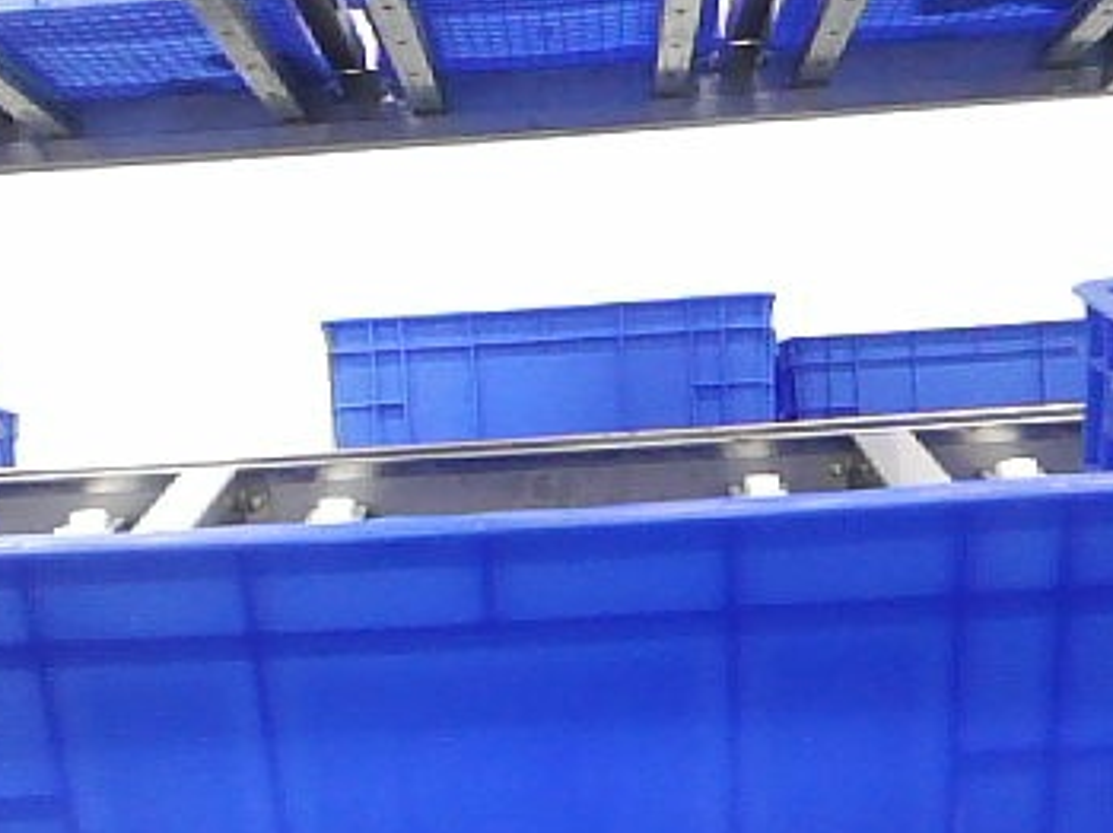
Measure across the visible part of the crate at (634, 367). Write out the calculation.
Actual span ≈ 42.3 cm
Edges: (332, 386), (770, 357)
Span in pixels = √((770 − 332)² + (386 − 357)²) = 439 px
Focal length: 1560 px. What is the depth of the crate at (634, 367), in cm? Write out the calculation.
Depth = focal length × actual span / span in pixels = 1560 × 42.3 / 439 = 150.3 cm
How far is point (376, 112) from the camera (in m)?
2.035
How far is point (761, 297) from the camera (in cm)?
148.2
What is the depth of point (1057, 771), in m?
0.464
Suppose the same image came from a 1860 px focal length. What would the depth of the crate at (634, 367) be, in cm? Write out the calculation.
Depth = focal length × actual span / span in pixels = 1860 × 42.3 / 439 = 179.2 cm
